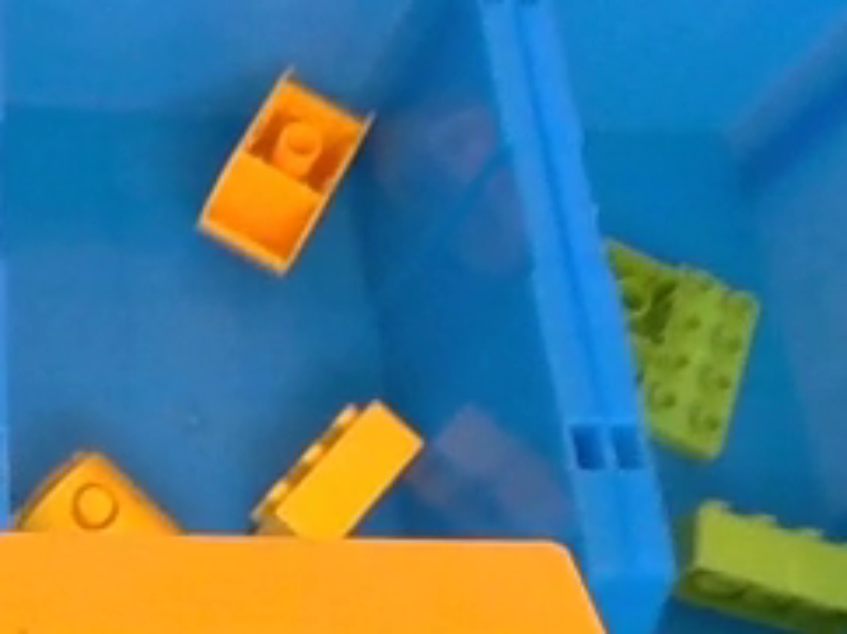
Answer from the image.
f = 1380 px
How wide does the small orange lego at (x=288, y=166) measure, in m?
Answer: approx. 0.031 m
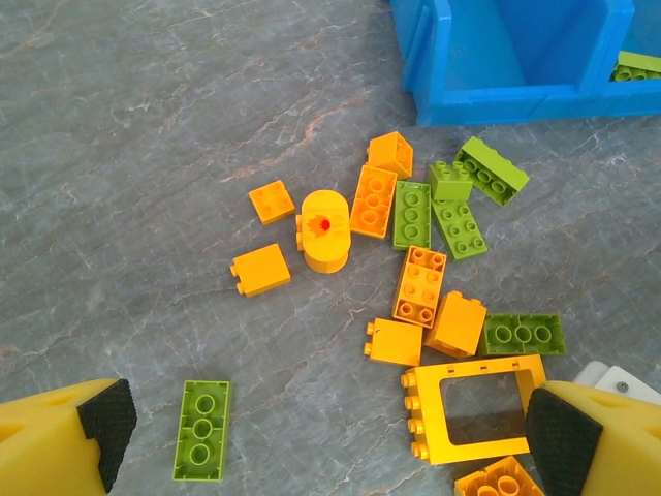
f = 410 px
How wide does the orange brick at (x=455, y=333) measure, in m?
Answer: approx. 0.034 m
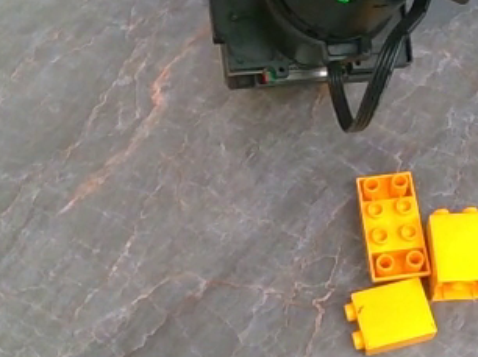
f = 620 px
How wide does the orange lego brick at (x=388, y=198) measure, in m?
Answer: approx. 0.031 m
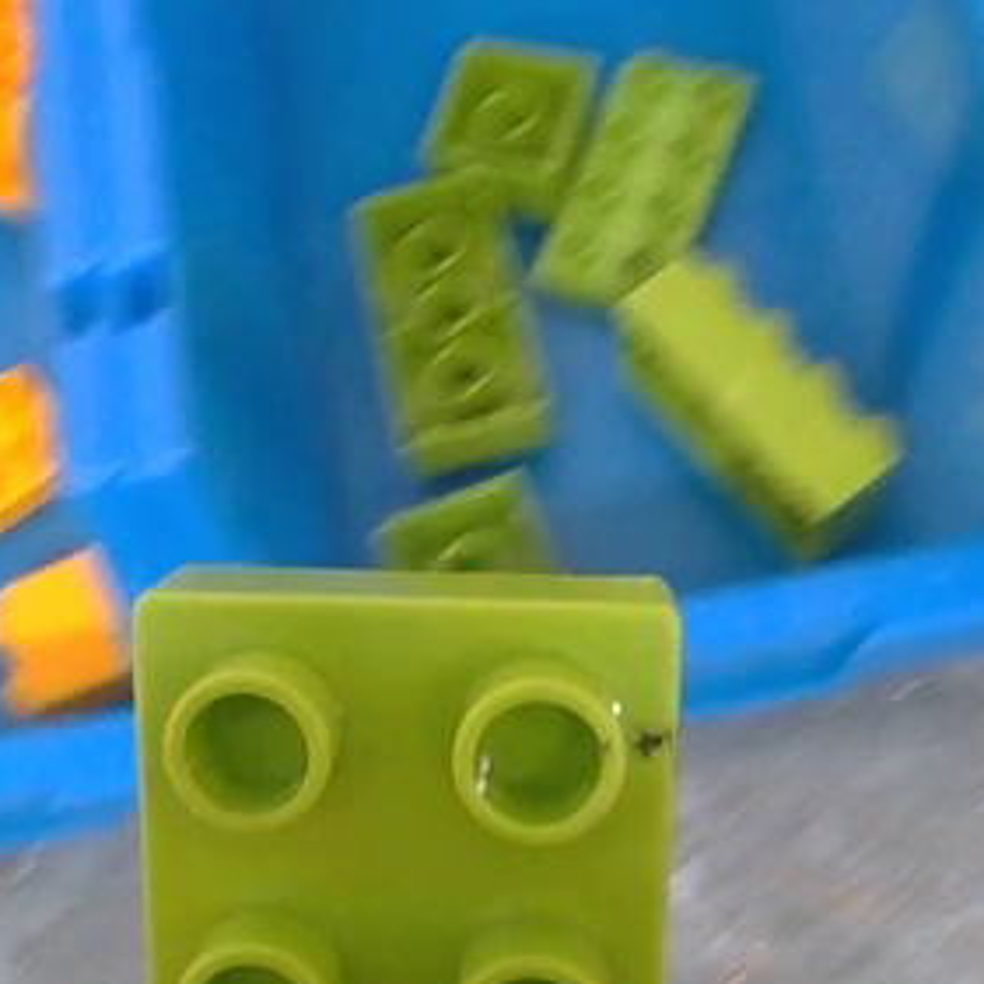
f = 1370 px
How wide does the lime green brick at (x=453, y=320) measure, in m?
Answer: approx. 0.034 m
